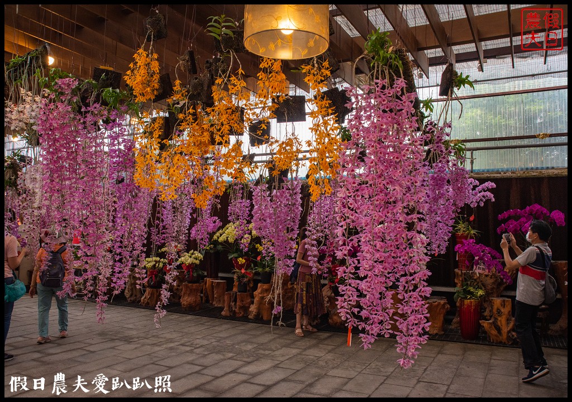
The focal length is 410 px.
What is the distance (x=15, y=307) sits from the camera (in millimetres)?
6836

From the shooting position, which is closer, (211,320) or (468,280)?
(468,280)

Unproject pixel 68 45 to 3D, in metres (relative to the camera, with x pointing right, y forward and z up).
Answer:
(-2.82, 5.38, 2.02)

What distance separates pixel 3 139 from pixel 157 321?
332 centimetres

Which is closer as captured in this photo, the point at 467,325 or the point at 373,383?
the point at 373,383

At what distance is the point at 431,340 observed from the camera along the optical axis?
486 centimetres

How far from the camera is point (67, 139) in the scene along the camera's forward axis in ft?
12.9

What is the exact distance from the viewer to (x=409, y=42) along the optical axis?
491 cm

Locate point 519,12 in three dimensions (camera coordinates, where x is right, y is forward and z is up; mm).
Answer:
(2474, 4383, 2001)

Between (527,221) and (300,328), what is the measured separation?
2.86 metres

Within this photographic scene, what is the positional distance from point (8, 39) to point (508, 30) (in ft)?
19.6

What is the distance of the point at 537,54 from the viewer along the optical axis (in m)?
5.94

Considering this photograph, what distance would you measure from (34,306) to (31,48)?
13.8 ft

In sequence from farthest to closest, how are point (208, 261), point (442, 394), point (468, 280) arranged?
1. point (208, 261)
2. point (468, 280)
3. point (442, 394)

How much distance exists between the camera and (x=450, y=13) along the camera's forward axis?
15.2 ft

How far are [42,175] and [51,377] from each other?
247cm

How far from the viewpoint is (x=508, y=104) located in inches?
238

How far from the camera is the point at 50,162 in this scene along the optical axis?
388cm

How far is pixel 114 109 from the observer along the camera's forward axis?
4199 mm

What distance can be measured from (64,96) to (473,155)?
17.9ft

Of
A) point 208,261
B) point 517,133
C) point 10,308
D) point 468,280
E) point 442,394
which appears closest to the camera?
point 442,394

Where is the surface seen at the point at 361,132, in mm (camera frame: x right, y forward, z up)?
(445, 2436, 406)

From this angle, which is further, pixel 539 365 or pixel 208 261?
pixel 208 261
